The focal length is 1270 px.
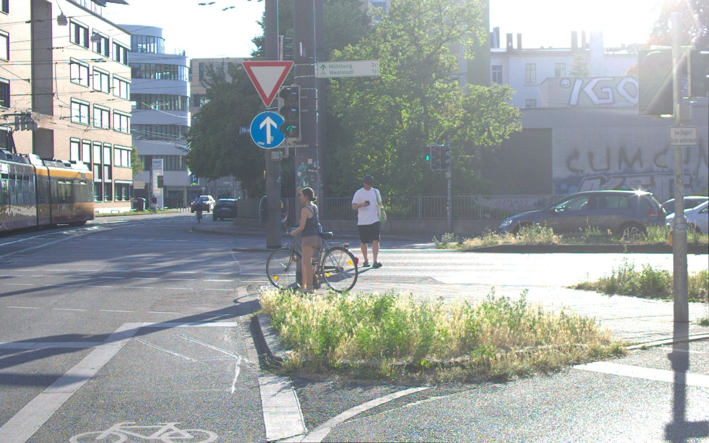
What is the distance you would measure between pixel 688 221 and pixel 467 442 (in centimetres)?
2783

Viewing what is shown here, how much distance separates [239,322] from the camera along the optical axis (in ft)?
48.2

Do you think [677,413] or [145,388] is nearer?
[677,413]

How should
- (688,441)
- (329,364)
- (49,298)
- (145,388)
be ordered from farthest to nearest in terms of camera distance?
(49,298)
(329,364)
(145,388)
(688,441)

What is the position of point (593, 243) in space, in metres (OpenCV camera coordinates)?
(5.35, 0.60, 28.09)

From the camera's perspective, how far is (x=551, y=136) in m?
59.4

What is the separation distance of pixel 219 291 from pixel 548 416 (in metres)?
11.4

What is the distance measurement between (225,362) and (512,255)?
1677 cm

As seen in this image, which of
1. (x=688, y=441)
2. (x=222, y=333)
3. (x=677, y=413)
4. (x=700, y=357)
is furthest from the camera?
(x=222, y=333)

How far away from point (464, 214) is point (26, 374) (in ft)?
120

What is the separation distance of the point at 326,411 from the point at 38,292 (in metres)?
11.4

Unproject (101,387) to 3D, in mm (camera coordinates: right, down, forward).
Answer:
(-1902, 1285, 9604)

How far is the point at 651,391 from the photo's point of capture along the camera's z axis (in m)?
9.60

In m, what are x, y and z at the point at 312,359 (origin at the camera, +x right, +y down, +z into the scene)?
(-0.33, 1.18, 10.58)

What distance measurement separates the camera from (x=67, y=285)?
66.3ft

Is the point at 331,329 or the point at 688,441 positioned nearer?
the point at 688,441

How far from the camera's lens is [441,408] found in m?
8.70

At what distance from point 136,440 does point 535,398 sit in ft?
10.1

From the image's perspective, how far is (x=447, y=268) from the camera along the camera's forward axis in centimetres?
2384

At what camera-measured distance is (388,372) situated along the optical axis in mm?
10159

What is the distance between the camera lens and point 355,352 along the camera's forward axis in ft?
35.1

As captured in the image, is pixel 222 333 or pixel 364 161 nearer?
pixel 222 333

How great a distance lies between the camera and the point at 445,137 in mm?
47007
